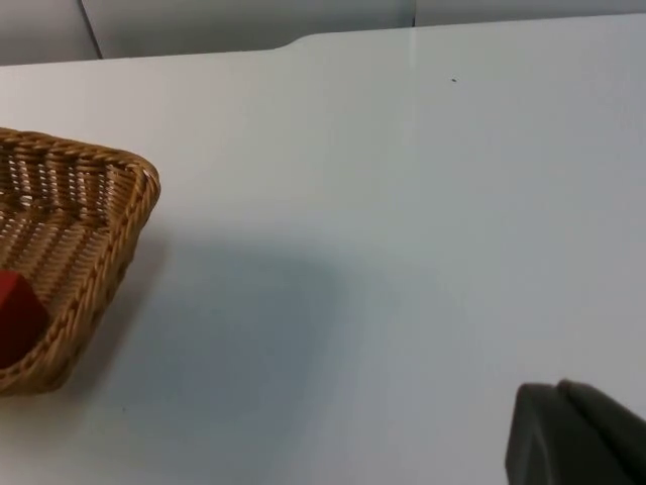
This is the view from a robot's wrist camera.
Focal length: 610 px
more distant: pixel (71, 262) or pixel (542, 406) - pixel (71, 262)
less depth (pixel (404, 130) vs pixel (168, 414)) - pixel (168, 414)
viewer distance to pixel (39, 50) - 797 mm
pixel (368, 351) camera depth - 451 mm
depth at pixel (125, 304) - 496 mm
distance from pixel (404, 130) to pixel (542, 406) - 534 mm
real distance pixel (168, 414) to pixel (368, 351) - 149 mm
